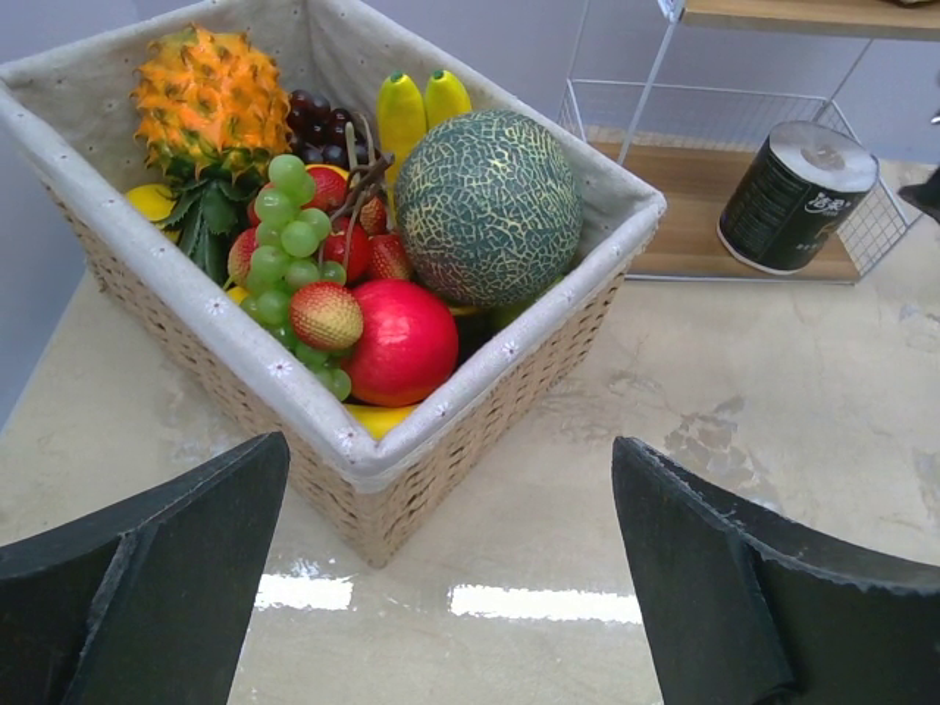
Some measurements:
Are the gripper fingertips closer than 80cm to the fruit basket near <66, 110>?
yes

